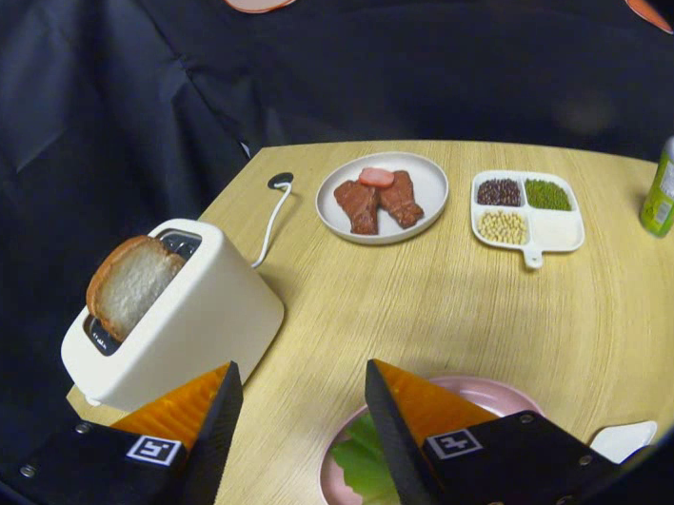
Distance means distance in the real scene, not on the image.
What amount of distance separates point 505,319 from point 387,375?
23.2 cm

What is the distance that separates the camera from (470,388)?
0.768 ft

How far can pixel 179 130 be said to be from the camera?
0.787 m

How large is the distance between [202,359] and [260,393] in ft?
0.333

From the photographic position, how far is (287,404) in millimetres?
295

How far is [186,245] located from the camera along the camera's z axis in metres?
0.263

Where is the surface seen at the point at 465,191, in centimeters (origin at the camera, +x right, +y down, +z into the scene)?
(19.9, -10.4, 44.4)

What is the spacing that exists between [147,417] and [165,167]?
95.1 centimetres

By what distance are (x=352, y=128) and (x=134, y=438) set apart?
849 millimetres

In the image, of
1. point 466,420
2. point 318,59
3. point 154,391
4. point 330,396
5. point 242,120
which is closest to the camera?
point 466,420

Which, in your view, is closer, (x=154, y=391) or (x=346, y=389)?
(x=154, y=391)

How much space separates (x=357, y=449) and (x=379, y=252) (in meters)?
0.276

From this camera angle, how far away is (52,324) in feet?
1.794

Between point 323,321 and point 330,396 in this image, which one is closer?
point 330,396

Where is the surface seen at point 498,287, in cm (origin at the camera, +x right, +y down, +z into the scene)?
(18.5, 4.7, 32.2)

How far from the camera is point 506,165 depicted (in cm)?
45.3

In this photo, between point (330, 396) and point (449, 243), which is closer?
point (330, 396)

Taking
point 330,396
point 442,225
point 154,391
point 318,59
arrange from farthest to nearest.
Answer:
point 318,59
point 442,225
point 330,396
point 154,391

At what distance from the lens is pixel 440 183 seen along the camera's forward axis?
0.442m

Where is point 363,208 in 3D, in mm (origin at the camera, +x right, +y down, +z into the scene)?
(38, -70, 437)

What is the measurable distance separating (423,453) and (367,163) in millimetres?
517

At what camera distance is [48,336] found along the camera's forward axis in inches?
20.88

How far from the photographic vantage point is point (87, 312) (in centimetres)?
22.8
